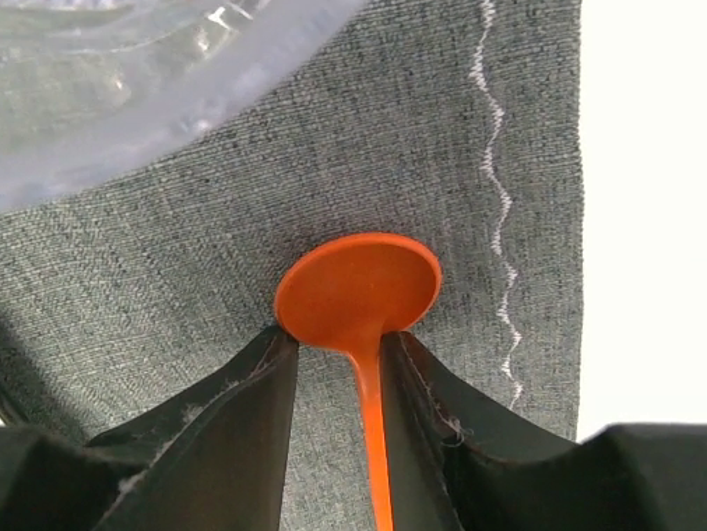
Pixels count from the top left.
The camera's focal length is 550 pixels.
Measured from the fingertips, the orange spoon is 2.0 centimetres away.
